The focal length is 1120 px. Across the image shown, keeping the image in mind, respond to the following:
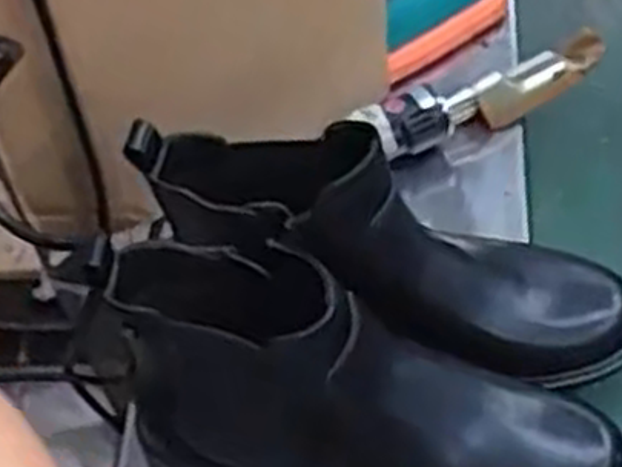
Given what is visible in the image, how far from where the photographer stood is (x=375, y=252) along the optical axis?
0.552 meters

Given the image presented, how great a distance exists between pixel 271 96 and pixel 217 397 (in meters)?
0.268

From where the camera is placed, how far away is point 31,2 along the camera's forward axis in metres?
0.556

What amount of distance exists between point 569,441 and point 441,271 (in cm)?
10.9

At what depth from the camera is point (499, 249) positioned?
0.631 meters

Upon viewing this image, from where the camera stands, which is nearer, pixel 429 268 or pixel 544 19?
pixel 429 268

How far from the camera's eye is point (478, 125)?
74.3 cm

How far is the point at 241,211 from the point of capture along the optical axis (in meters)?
0.538

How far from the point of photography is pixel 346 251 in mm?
538

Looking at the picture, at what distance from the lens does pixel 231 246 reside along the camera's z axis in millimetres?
535

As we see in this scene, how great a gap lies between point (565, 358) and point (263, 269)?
0.184m

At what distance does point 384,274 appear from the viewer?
556 mm

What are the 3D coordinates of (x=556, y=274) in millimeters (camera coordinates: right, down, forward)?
(138, 23, 624)

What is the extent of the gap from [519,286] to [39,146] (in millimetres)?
271

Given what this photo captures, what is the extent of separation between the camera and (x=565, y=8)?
0.893 meters

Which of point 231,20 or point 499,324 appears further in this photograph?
point 231,20

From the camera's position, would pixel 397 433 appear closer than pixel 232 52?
Yes

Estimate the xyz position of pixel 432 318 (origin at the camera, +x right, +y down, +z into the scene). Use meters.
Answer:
(0.062, 0.044, 0.573)

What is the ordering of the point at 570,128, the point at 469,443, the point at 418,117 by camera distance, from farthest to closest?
1. the point at 570,128
2. the point at 418,117
3. the point at 469,443

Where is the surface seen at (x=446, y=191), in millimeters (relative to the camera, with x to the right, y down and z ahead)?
(92, -29, 758)

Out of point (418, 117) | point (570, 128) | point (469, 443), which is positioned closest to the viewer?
point (469, 443)

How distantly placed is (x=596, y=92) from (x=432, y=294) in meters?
0.349

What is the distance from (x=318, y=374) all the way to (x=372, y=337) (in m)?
0.032
